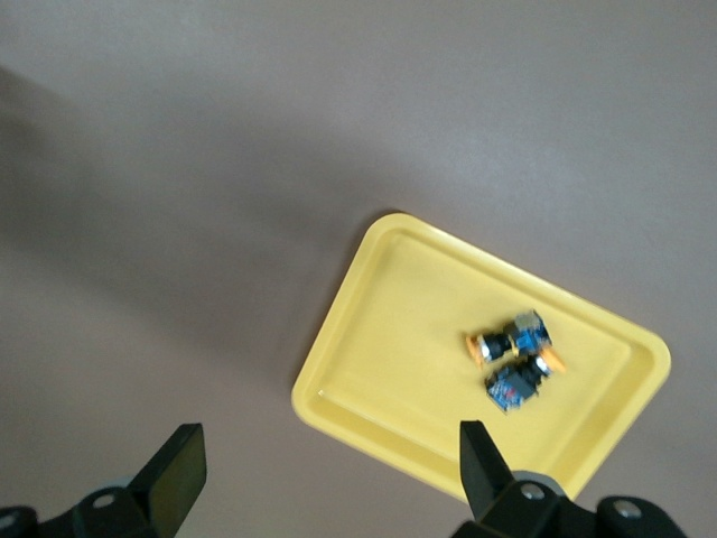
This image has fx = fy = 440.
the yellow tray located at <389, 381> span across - 0.335 m.
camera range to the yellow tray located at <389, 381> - 0.500 m.
